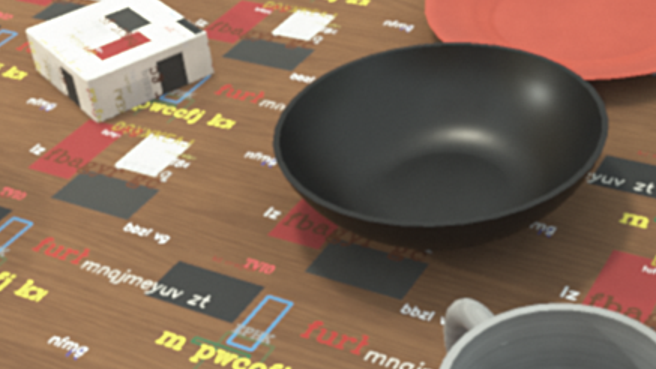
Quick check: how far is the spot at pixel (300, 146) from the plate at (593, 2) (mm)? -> roughly 242mm
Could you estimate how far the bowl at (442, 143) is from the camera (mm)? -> roughly 620mm
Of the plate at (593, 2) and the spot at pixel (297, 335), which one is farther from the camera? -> the plate at (593, 2)
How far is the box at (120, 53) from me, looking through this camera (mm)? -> roughly 687mm
